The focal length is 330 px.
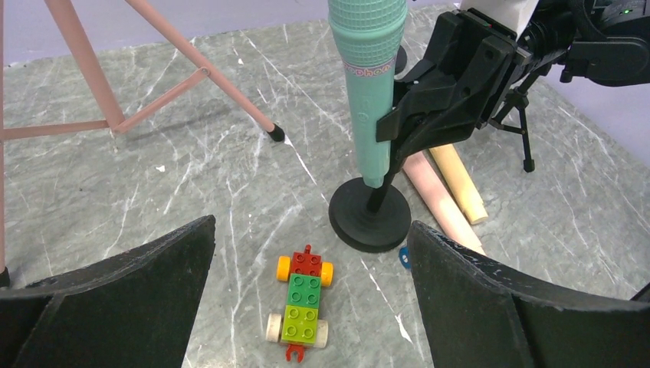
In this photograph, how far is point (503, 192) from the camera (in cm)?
51.5

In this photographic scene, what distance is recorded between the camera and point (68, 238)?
0.367 metres

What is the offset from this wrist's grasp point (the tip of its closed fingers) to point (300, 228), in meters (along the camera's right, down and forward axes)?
(-0.024, 0.037, 0.273)

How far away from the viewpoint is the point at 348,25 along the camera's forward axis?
0.189m

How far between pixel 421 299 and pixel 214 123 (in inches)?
17.35

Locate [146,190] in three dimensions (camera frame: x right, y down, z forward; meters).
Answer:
(-0.225, 0.006, 0.415)

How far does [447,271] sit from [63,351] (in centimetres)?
9.7

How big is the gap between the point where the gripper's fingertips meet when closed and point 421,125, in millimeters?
187

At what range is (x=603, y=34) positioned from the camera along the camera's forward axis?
0.896 feet

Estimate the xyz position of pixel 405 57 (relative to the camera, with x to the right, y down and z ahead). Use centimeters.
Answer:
(16.3, -25.5, 65.6)

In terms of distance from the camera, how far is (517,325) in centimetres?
6.6

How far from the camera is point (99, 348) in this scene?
0.073 meters

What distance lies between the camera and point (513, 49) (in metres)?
0.251

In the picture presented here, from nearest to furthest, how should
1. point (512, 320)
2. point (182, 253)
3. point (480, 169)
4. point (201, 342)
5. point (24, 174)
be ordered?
point (512, 320) < point (182, 253) < point (201, 342) < point (24, 174) < point (480, 169)

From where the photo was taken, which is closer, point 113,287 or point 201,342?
point 113,287

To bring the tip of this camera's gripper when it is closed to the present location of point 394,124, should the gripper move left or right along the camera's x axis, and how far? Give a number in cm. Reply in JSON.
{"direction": "right", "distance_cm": 6.2}

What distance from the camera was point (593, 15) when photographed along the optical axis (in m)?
0.286

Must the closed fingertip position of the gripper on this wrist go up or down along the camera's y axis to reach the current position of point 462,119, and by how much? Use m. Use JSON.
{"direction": "up", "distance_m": 0.079}

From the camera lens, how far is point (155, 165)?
437 mm

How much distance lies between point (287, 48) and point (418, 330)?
1.718 ft

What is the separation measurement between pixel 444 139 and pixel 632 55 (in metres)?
0.154

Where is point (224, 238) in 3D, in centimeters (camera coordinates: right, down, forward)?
(-11.9, 6.3, 39.8)

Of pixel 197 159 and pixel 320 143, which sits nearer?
pixel 197 159

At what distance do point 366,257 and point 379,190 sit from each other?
0.296ft

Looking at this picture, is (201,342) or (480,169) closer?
(201,342)

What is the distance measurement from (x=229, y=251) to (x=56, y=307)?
1.114 feet

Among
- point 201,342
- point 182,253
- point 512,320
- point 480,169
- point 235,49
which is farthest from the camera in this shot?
point 235,49
